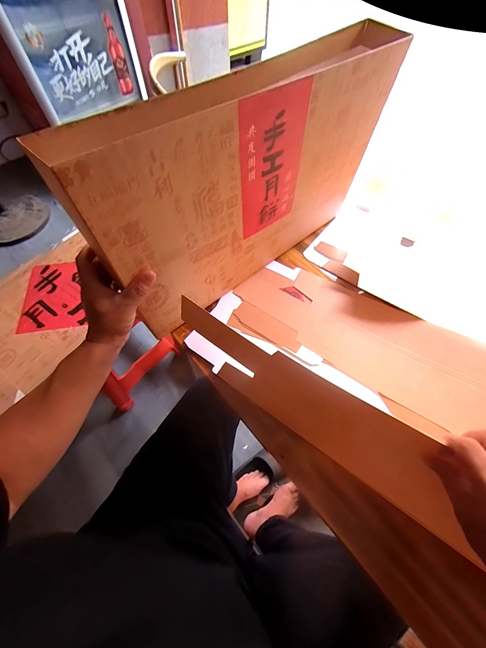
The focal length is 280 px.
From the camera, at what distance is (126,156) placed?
265mm

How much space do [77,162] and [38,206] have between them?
2629 mm

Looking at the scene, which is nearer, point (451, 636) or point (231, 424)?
point (451, 636)

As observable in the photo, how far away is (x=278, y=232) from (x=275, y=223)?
0.103 ft

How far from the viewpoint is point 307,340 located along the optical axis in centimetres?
48.2

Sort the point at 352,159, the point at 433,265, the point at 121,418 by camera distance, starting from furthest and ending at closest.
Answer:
the point at 121,418 > the point at 433,265 > the point at 352,159

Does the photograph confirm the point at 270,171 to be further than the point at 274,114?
Yes

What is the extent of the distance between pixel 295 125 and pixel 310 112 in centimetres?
2.7

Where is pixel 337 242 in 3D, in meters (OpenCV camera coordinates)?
(0.204, -0.178, 0.605)

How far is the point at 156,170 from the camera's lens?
290mm

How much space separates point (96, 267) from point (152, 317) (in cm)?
10.6

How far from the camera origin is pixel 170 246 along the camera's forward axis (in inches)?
14.50

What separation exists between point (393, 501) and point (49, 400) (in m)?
0.44

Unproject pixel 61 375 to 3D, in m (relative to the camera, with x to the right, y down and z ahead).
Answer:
(-0.229, 0.065, 0.352)

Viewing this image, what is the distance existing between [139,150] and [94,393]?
0.30m

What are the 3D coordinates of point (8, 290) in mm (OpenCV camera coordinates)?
(-692, -100, 822)

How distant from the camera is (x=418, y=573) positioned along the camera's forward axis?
347mm

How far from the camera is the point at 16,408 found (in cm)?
33.7

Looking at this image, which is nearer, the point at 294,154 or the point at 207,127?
the point at 207,127

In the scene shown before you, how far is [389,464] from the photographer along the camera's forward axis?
361 millimetres

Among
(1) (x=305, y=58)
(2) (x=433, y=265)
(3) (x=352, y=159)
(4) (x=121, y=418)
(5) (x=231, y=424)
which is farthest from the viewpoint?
(4) (x=121, y=418)

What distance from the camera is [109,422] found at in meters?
1.11

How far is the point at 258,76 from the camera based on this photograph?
35.6cm
